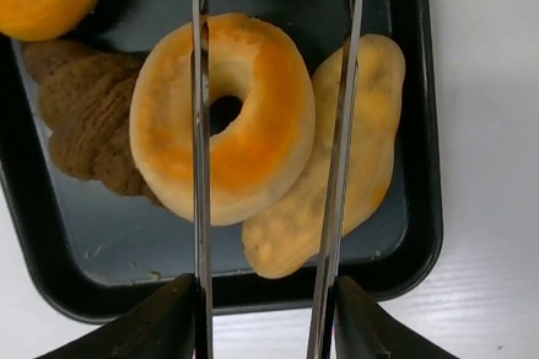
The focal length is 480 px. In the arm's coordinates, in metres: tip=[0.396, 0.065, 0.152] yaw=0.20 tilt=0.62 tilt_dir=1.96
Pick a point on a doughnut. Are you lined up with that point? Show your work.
Doughnut: pixel (260, 154)
Going straight down, the gripper lands at: (298, 215)
Error right in the picture ≈ -0.013 m
Error up in the picture ≈ 0.033 m
Picture right, in the arm's axes = (cos(yaw), sin(yaw)) = (cos(0.20), sin(0.20)) = (0.980, 0.199)
Picture up, in the arm's axes = (-sin(yaw), cos(yaw)) = (-0.199, 0.980)
Move = error right × picture right + error up × picture up = -0.013 × (0.980, 0.199) + 0.033 × (-0.199, 0.980) = (-0.019, 0.030) m
Target = tip + move = (0.396, 0.065) + (-0.019, 0.030) = (0.377, 0.095) m
Length of the move = √((-0.019)² + 0.030²) = 0.036 m
Lined up (within 0.02 m)? 0.036 ≥ 0.02, so no
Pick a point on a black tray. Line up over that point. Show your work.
Black tray: pixel (102, 248)
Going straight down, the gripper lands at: (298, 215)
Error right in the picture ≈ -0.128 m
Error up in the picture ≈ -0.035 m
Picture right, in the arm's axes = (cos(yaw), sin(yaw)) = (cos(0.20), sin(0.20)) = (0.980, 0.199)
Picture up, in the arm's axes = (-sin(yaw), cos(yaw)) = (-0.199, 0.980)
Move = error right × picture right + error up × picture up = -0.128 × (0.980, 0.199) + (-0.035) × (-0.199, 0.980) = (-0.118, -0.060) m
Target = tip + move = (0.396, 0.065) + (-0.118, -0.060) = (0.278, 0.005) m
Length of the move = √((-0.118)² + (-0.060)²) = 0.132 m
Lined up before the move (within 0.02 m)? 0.132 ≥ 0.02, so no
